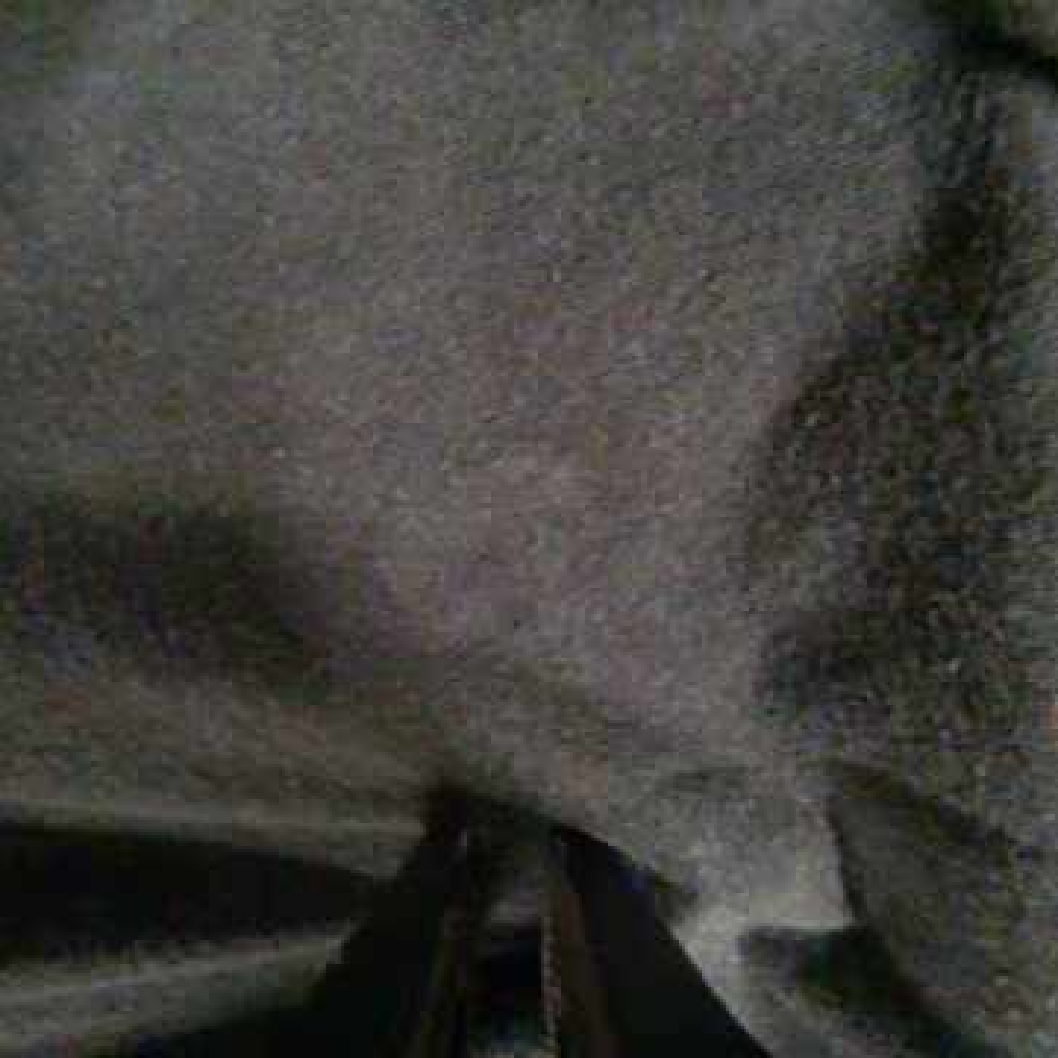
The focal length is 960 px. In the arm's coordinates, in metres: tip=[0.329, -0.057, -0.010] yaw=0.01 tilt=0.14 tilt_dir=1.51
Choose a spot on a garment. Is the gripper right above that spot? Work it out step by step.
Garment: at (700, 424)
Spot straight below the gripper: (503, 873)
Error right in the picture: about 0.017 m
Error up in the picture: about 0.045 m
Picture right, in the arm's axes = (cos(yaw), sin(yaw)) = (cos(0.01), sin(0.01)) = (1.000, 0.010)
Picture up, in the arm's axes = (-sin(yaw), cos(yaw)) = (-0.010, 1.000)
Move = error right * picture right + error up * picture up = 0.017 * (1.000, 0.010) + 0.045 * (-0.010, 1.000) = (0.017, 0.045) m
Goal = tip + move = (0.329, -0.057) + (0.017, 0.045) = (0.346, -0.012) m
Distance to move = sqrt(0.017^2 + 0.045^2) = 0.048 m
Lined up (within 0.02 m)? 0.048 >= 0.02, so no
